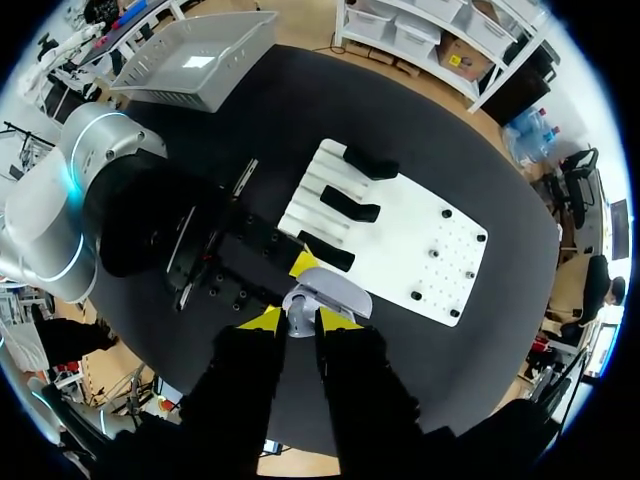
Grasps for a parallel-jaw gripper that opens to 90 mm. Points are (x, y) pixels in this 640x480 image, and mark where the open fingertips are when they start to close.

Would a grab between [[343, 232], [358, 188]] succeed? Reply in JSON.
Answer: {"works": true}

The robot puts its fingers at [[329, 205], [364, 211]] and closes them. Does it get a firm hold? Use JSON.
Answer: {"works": false, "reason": "too_narrow"}

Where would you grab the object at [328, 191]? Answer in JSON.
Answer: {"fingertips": [[339, 224], [353, 192]]}

